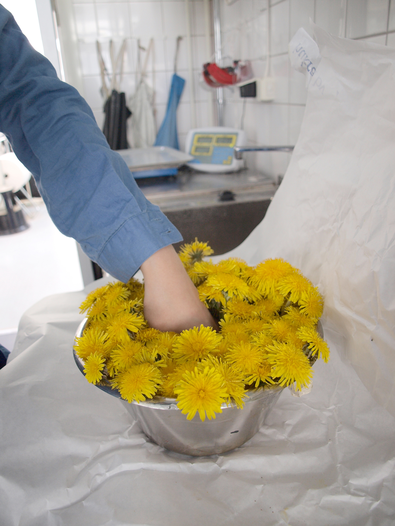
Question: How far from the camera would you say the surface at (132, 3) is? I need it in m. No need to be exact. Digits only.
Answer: 1.64

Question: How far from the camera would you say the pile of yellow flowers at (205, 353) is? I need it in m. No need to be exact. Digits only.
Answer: 0.55

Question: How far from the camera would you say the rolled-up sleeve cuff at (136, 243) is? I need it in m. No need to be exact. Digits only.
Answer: 0.60

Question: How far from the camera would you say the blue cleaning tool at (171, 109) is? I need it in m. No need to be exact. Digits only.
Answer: 1.72

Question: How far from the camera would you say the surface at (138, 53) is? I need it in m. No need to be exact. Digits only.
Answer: 1.70

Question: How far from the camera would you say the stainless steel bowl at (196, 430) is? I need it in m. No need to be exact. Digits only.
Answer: 0.57

